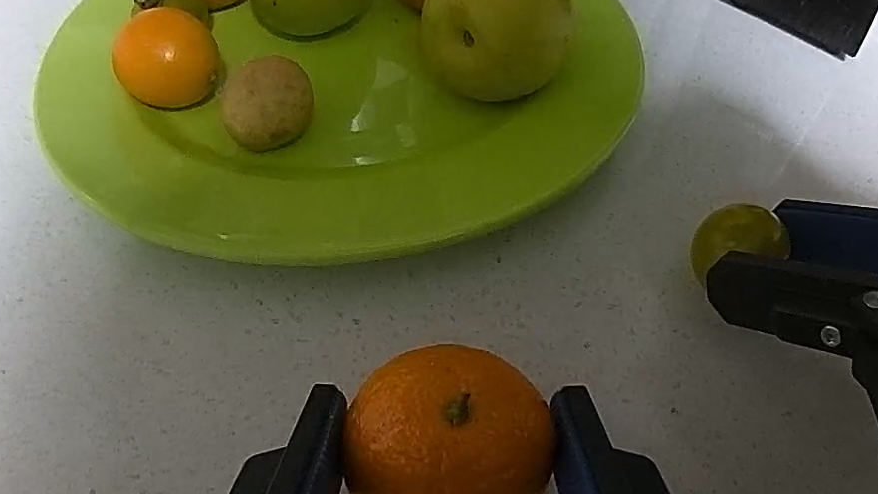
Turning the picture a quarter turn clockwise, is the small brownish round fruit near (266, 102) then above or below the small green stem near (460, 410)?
Above
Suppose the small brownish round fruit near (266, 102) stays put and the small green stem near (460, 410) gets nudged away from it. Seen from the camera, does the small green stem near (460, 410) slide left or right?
Right
